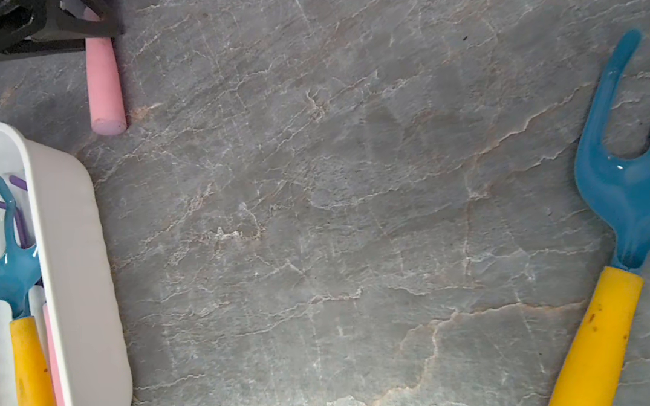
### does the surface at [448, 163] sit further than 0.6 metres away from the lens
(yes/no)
No.

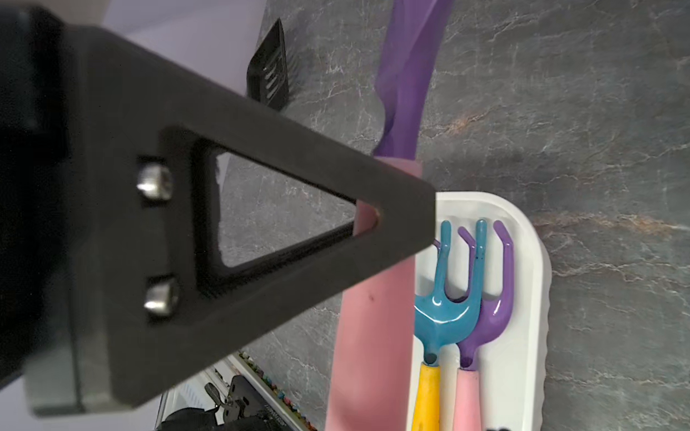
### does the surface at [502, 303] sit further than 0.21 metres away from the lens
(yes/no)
Yes.

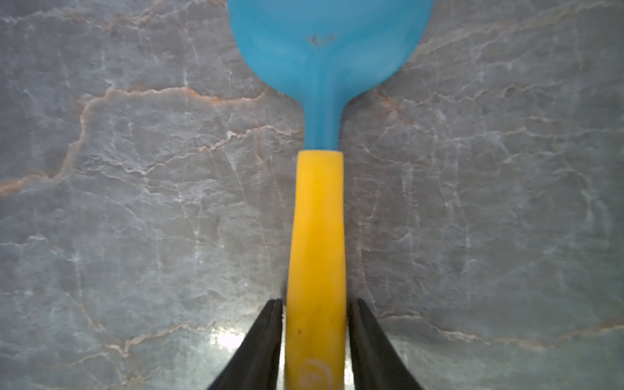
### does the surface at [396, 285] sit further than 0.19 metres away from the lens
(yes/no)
No.

